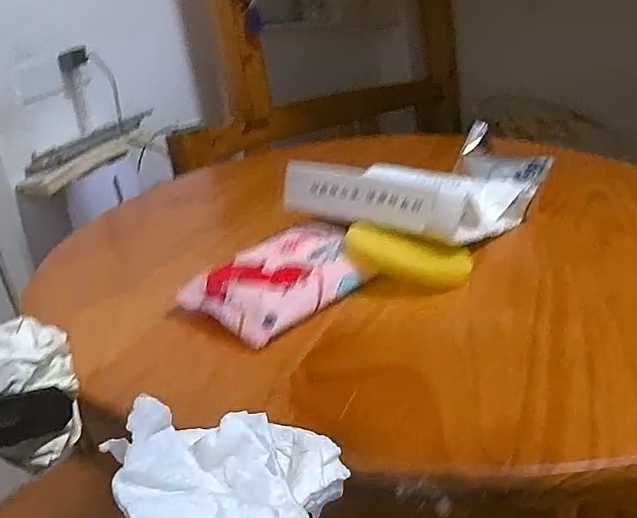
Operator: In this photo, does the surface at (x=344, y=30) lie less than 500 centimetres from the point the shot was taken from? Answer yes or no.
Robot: Yes.
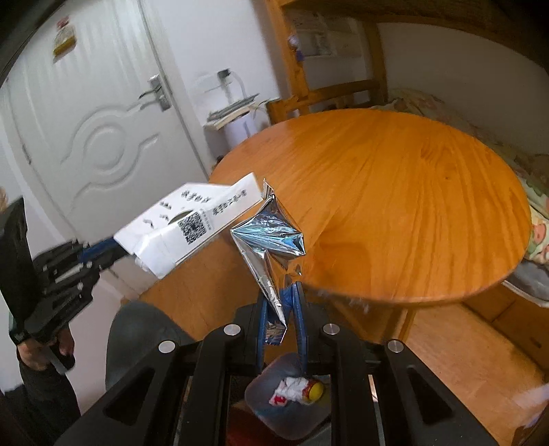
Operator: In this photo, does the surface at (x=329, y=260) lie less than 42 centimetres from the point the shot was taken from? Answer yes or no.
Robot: Yes.
